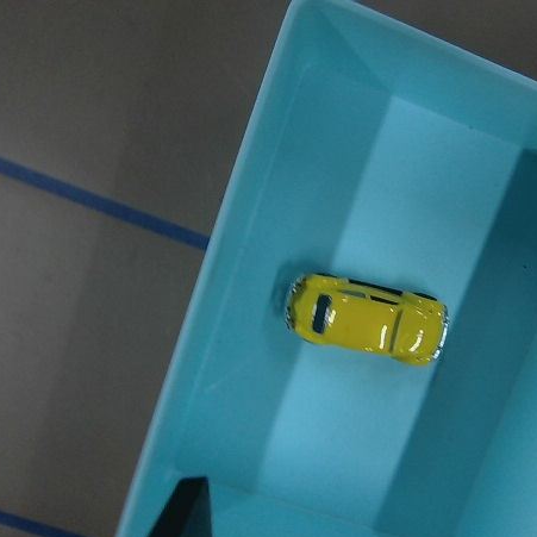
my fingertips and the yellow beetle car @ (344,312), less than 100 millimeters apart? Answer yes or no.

No

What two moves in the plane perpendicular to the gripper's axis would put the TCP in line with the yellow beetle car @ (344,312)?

6 millimeters to the left and 23 millimeters up

